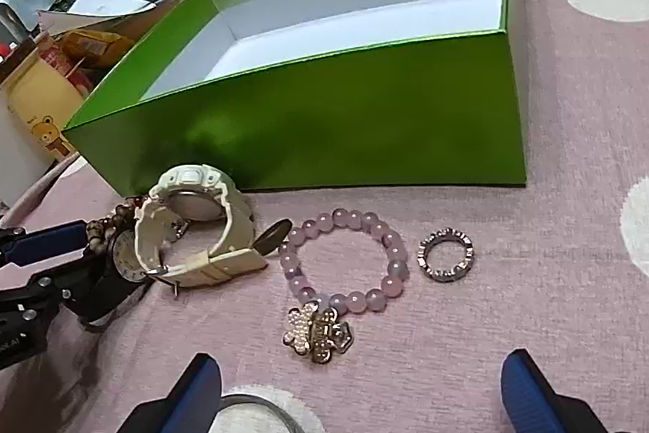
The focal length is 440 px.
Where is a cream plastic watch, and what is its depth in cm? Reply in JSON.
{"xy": [191, 192], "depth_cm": 20.5}
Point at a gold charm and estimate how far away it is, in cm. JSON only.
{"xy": [315, 333], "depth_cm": 15.8}
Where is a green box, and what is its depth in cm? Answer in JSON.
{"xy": [354, 59], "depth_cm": 14.6}
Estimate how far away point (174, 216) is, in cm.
22.6
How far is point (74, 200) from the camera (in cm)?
32.6
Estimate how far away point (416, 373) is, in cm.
14.7
